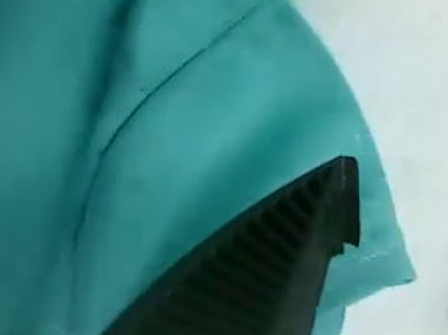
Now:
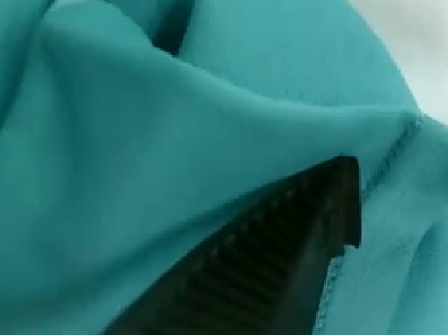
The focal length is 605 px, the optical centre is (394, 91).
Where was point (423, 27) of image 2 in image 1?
out of view
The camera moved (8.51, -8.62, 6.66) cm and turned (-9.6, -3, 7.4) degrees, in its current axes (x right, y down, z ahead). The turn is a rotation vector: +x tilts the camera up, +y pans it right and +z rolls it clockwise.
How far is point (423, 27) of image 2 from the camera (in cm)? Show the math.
Match in image 1: out of view, so can't triangulate
Estimated depth ≈ 15.5 cm
